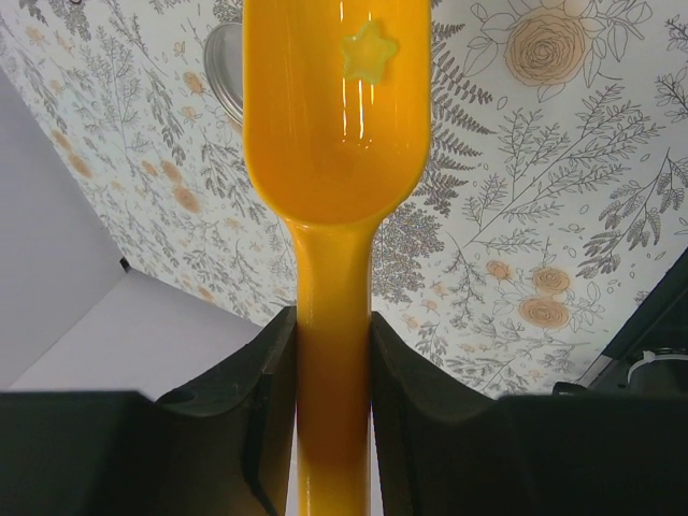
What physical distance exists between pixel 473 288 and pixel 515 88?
184mm

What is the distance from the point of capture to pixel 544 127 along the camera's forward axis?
0.25 meters

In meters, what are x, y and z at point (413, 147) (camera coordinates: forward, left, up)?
(0.118, -0.022, 0.032)

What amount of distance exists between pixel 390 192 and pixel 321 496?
9.0cm

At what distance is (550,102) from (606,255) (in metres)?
0.12

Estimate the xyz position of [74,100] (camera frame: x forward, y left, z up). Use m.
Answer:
(0.474, 0.296, 0.184)

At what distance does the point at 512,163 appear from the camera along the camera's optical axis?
0.903 ft

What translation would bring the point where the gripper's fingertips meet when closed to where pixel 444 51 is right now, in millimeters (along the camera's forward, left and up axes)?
(97, -65, 142)

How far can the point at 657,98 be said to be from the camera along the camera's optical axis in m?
0.21

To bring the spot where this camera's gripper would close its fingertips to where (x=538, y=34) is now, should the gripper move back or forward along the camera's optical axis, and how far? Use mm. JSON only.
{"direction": "forward", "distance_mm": 69}

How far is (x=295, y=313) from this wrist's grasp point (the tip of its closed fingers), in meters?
0.02

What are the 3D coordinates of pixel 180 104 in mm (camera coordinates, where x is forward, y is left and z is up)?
(392, 145, 147)

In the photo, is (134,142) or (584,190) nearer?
(584,190)

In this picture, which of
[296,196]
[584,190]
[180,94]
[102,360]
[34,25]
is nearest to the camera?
[296,196]

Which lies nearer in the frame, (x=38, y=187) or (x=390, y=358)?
(x=390, y=358)

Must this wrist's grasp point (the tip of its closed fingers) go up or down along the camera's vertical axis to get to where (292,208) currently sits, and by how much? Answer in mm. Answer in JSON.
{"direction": "up", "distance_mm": 33}

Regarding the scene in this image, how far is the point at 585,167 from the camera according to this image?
0.25m

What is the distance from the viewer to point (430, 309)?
0.43m

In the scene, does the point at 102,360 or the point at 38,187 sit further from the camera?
the point at 102,360

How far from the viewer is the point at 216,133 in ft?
1.30

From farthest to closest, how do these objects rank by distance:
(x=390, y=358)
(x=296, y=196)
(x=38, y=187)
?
(x=38, y=187) > (x=296, y=196) > (x=390, y=358)

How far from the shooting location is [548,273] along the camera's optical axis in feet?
1.06

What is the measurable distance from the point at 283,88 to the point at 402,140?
0.120 feet

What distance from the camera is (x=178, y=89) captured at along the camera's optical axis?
378 mm

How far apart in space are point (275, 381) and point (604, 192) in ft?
0.85

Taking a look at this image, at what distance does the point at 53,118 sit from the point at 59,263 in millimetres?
263

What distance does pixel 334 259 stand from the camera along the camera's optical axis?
0.12 m
